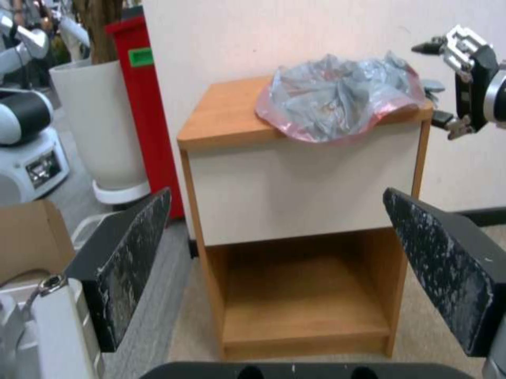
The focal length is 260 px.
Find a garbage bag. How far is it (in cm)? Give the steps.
Position in the image: (329, 99)
Edge pixels: (260, 117), (417, 75)
Apparent size = √((417 − 260)² + (117 − 75)²) = 163 px
True size ≈ 25.9 cm
Distance = focal length × true size ÷ apparent size = 260 × 25.9 ÷ 163 = 41.3 cm
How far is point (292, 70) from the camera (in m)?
0.50
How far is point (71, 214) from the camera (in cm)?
124.8
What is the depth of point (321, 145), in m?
0.39
